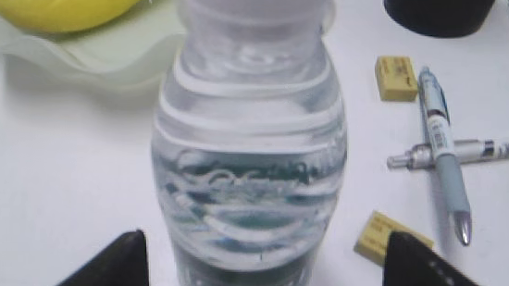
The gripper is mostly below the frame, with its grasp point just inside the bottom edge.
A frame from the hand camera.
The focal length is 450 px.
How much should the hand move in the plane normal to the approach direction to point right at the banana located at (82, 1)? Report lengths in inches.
Move the gripper 4.7 in left and 2.1 in up.
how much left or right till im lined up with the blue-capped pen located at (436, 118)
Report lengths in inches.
Roughly 4.0 in right.
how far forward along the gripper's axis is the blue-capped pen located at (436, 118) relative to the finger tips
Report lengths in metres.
It's 0.151 m.
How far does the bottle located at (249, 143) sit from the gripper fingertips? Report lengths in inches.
It measures 1.5 in.
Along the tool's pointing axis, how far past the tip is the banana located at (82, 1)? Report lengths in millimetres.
About 220 mm.
